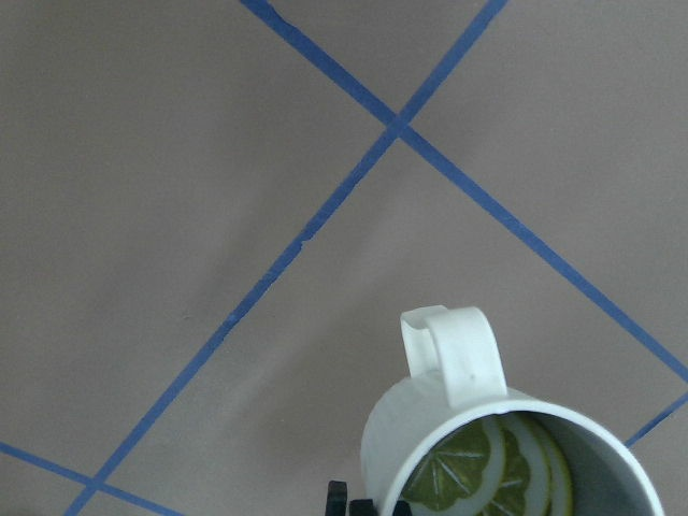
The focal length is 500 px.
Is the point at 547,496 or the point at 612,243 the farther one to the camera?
the point at 612,243

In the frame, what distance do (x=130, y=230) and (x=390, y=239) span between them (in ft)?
0.586

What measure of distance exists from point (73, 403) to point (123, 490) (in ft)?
0.334

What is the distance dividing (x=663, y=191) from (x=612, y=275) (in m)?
0.073

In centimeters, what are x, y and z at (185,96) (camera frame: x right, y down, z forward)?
(-9.6, -10.0, 30.2)

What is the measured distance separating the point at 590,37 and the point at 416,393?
26.7cm

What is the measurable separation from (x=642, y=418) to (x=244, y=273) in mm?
402

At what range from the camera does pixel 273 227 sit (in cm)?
34.6

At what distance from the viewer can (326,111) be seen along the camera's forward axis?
0.316 m

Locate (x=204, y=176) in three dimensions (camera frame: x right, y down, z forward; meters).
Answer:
(-0.091, -0.055, 0.325)

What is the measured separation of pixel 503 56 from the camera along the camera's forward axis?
31.4 cm

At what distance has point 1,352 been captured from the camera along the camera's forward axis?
0.363 m

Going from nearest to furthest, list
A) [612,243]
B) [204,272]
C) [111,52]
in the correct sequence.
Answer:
1. [111,52]
2. [204,272]
3. [612,243]

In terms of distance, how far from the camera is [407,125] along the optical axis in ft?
1.069

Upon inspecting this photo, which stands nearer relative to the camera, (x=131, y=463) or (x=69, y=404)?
(x=69, y=404)

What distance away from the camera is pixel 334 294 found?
0.375m

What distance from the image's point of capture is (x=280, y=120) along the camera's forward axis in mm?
315

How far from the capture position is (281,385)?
16.01 inches

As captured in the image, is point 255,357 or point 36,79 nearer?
point 36,79

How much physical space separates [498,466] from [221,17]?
0.270 m

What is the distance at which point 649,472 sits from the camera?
515 millimetres

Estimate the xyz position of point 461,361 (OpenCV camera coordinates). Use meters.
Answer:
(0.037, 0.031, 0.156)

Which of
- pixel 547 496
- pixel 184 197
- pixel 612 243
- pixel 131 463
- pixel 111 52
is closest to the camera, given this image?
pixel 547 496
